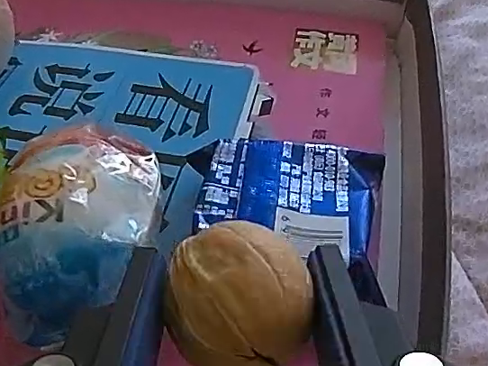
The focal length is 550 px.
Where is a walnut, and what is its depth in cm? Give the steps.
Location: (239, 298)
Endpoints: (165, 301), (313, 301)
Span in pixels = 313 - 165 = 148 px
Physical span ≈ 2.9 cm
Depth = focal length · physical span / span in pixels = 550 · 2.9 / 148 = 10.8 cm
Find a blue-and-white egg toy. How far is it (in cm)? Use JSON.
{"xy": [74, 220], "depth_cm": 13.0}
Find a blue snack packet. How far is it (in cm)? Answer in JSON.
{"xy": [292, 190], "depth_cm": 16.5}
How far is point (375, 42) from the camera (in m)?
0.26
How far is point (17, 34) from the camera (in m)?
0.28
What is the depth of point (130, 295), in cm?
10.0
